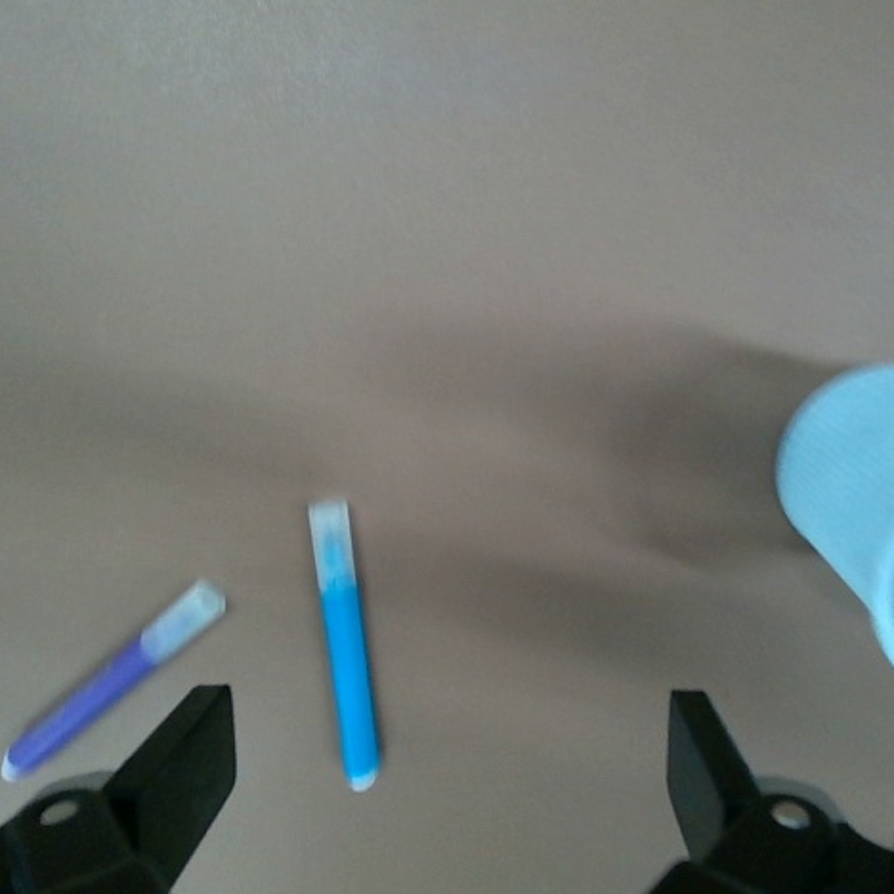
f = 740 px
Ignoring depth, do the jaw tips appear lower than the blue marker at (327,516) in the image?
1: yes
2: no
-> 1
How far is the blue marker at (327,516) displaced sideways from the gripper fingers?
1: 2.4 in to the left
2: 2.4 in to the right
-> 1
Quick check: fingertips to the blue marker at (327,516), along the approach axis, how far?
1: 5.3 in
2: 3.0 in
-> 1
